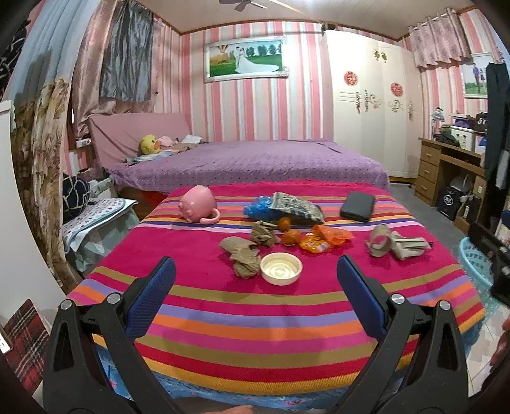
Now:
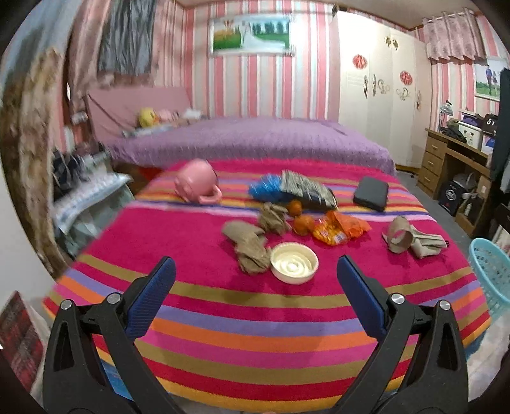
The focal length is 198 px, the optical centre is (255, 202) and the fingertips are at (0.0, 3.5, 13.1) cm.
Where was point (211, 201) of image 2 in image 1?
[210, 221]
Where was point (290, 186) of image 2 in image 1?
[279, 205]
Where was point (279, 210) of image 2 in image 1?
[269, 225]
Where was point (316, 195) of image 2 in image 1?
[303, 211]
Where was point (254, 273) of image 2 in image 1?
[246, 276]
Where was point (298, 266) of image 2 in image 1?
[284, 271]
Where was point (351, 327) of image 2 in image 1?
[330, 320]
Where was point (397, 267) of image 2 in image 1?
[379, 268]
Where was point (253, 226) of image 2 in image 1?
[247, 240]
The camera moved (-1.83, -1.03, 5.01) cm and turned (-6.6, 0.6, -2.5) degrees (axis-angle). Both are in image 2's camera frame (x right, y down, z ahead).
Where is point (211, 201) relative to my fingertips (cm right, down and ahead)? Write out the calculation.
In image 1: (210, 221)
Lens distortion: small
Corrected for the turn = (210, 221) rotated by (6.6, -0.6, 2.5) degrees = (208, 196)
Disparity in y = 196 − 201 = -5 px, too small to triangulate
Depth ≈ 37.9 cm
Right of the camera ≈ -8.6 cm
Down from the camera ≈ -0.2 cm
Offset = (right, down, depth) − fingertips = (-8.6, -0.2, 37.9) − (0.0, 3.5, 13.1) = (-8.6, -3.7, 24.8) cm
Between the fingers? no
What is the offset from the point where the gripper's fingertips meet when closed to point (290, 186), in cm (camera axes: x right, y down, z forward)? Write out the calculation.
In image 1: (279, 205)
Lens distortion: small
Corrected for the turn = (279, 205) rotated by (6.6, -0.6, 2.5) degrees = (277, 183)
Disparity in x = 277 − 290 = -13 px
Pixels from centre = 277 − 255 = 22 px
Depth = (focal length × move right − pixels from centre × move ahead) / disparity = (198 × (-1.83) − 22 × 5.01) / (-13) = (-362.34 − 110.22) / (-13) = -472.56 / (-13) = 36.4 cm
Right of the camera ≈ 6.5 cm
Down from the camera ≈ -3.1 cm
Offset = (right, down, depth) − fingertips = (6.5, -3.1, 36.4) − (0.0, 3.5, 13.1) = (6.5, -6.6, 23.3) cm
Between the fingers? no
